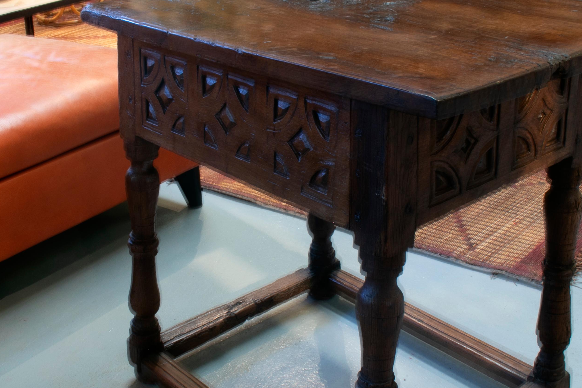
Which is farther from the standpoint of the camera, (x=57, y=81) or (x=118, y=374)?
(x=57, y=81)

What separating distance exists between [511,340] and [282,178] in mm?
850

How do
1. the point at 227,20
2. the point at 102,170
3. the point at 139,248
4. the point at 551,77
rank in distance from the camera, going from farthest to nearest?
the point at 102,170, the point at 139,248, the point at 227,20, the point at 551,77

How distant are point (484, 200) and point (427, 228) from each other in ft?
0.91

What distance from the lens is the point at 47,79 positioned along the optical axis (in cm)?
212

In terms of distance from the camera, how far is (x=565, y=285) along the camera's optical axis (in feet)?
4.54

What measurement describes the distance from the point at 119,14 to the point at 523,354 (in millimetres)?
1065

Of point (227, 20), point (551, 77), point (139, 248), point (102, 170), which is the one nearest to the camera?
point (551, 77)

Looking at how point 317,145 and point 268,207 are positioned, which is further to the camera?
point 268,207

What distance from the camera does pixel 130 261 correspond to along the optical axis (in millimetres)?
2120

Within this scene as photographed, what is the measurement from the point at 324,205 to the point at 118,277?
3.61 feet

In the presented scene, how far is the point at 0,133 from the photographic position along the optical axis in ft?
6.07

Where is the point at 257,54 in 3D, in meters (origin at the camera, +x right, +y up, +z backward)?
(-0.04, 0.18, -1.04)

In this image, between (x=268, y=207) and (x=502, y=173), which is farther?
(x=268, y=207)

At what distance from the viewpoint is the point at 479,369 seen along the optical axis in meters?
1.62

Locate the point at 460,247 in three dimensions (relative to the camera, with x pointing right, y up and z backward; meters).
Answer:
(0.45, -0.14, -2.12)

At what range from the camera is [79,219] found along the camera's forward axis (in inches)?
81.0

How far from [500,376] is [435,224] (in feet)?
2.49

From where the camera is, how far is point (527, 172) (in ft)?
3.81

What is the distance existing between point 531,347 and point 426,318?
24 cm

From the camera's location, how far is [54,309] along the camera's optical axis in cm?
190

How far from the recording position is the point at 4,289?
1987 mm

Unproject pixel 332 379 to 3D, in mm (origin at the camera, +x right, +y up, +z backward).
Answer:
(86, -383, -1630)
